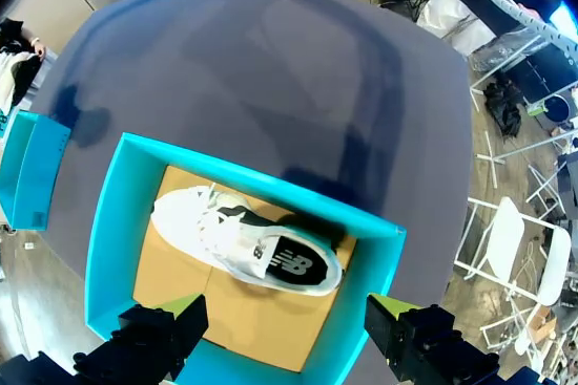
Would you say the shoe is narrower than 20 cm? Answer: yes
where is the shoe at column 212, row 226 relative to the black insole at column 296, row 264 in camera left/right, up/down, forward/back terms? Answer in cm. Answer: 10.7 cm left, 5.6 cm up, 3.5 cm back
